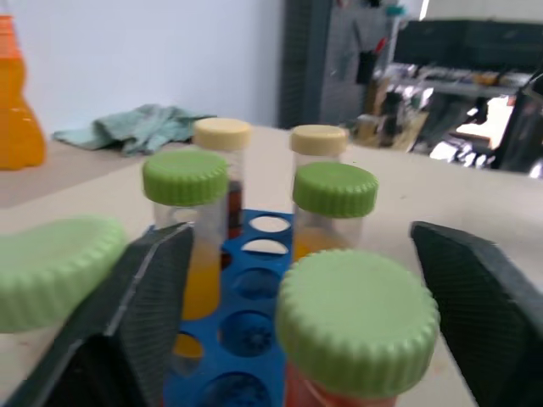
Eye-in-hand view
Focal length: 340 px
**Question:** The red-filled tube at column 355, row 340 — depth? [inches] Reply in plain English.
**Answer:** From the lens, the red-filled tube at column 355, row 340 is about 2 in away.

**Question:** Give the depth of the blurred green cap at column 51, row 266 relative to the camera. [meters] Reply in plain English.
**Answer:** The range from the camera to the blurred green cap at column 51, row 266 is 0.06 m.

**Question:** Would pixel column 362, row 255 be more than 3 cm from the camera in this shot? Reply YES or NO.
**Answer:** YES.

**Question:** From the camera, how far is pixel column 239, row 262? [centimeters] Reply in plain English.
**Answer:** Pixel column 239, row 262 sits 19 cm from the camera.

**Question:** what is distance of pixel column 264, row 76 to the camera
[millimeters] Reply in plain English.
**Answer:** The camera sees pixel column 264, row 76 at a depth of 1012 mm.

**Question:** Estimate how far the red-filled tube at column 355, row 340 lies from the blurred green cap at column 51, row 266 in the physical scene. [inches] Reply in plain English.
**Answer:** The estimated distance from the red-filled tube at column 355, row 340 to the blurred green cap at column 51, row 266 is 2 in.

